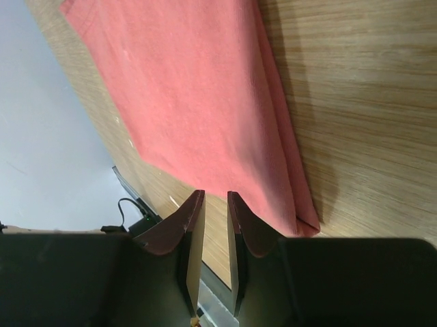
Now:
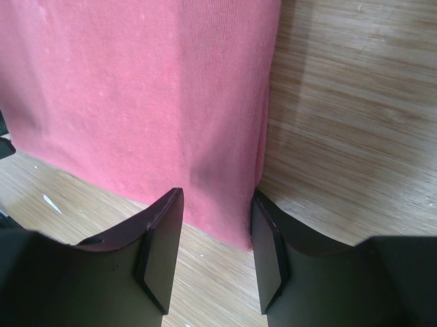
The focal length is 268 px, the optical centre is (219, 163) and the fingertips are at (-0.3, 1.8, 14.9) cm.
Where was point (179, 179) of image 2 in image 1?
[233, 170]
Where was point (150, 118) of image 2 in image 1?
[200, 118]
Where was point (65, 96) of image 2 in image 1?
[154, 113]
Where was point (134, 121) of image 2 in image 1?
[192, 123]
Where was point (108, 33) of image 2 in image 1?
[158, 55]
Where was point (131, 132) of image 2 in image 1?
[193, 133]
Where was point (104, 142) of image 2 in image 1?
[180, 145]
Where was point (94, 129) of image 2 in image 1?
[173, 136]
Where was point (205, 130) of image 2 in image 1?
[233, 120]
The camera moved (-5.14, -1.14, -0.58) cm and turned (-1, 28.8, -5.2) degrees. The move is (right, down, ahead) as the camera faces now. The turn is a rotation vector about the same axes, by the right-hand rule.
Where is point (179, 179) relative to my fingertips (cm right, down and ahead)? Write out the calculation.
Match in image 1: (233, 170)
Lens distortion: small
Without the rotation = (233, 170) rotated by (1, -28.8, 5.2) degrees = (89, 160)
Parallax in x = 89 - 179 = -90 px
Pixels from centre = 89 - 219 = -130 px
Depth = (focal length * move right - pixels from centre * move ahead) / parallax = (268 * (-5.14) - (-130) * (-0.58)) / (-90) = (-1377.52 - 75.4) / (-90) = -1452.92 / (-90) = 16.1 cm
Right of the camera = (x - centre x) * depth / focal length = (179 - 219) * 16.1 / 268 = -2.4 cm
Down from the camera = (y - centre y) * depth / focal length = (179 - 163) * 16.1 / 268 = 1.0 cm
From the fingertips = (right, down, depth) - fingertips = (-2.4, 1.0, 16.1) - (-0.3, 1.8, 14.9) = (-2.1, -0.8, 1.2) cm
Is that point where the fingertips would close? maybe
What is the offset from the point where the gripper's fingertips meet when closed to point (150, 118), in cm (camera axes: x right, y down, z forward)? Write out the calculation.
Match in image 1: (200, 118)
Lens distortion: small
Without the rotation = (200, 118) rotated by (1, -28.8, 5.2) degrees = (52, 96)
Parallax in x = 52 - 150 = -98 px
Pixels from centre = 52 - 219 = -167 px
Depth = (focal length * move right - pixels from centre * move ahead) / parallax = (268 * (-5.14) - (-167) * (-0.58)) / (-98) = (-1377.52 - 96.86) / (-98) = -1474.38 / (-98) = 15.0 cm
Right of the camera = (x - centre x) * depth / focal length = (150 - 219) * 15.0 / 268 = -3.9 cm
Down from the camera = (y - centre y) * depth / focal length = (118 - 163) * 15.0 / 268 = -2.5 cm
From the fingertips = (right, down, depth) - fingertips = (-3.9, -2.5, 15.0) - (-0.3, 1.8, 14.9) = (-3.6, -4.3, 0.1) cm
Is that point where the fingertips would close? no
